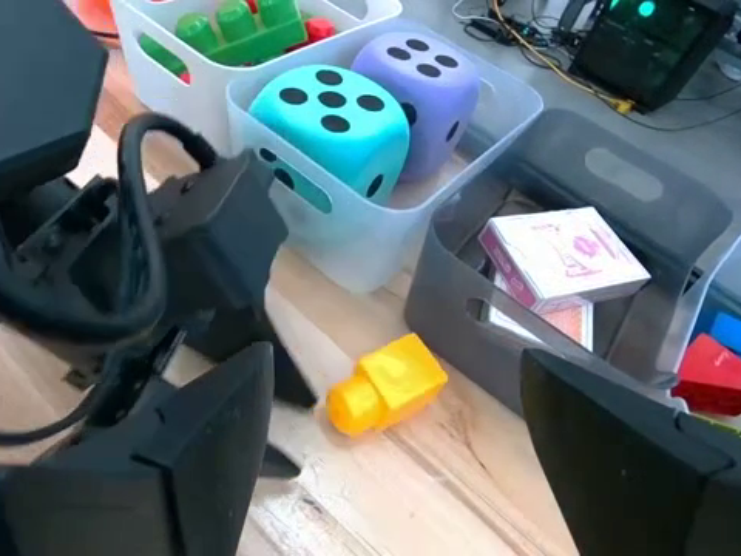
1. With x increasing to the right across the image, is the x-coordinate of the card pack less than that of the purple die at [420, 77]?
no
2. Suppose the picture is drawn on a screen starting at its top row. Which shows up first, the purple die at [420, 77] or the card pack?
the purple die
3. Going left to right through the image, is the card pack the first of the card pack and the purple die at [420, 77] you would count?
no
